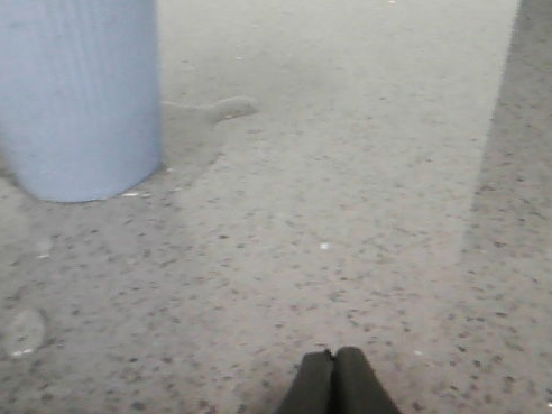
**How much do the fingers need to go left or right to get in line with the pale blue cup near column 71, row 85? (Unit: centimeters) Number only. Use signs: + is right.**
-9

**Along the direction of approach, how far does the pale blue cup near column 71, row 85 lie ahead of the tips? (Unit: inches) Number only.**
3

